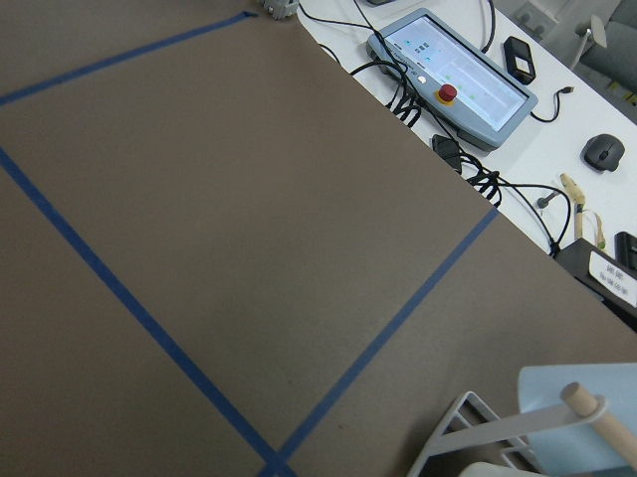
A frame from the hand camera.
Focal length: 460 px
Which one is farther, camera-wise: point (237,293) or point (579,265)?
point (579,265)
Who's farther from the camera here, point (297,355) or point (596,97)?
point (596,97)
Depth reading at point (512,44)? (in cm) Just the number.
99.0
What's the camera depth reading for point (195,210)? (in cm) Just the number.
43.2
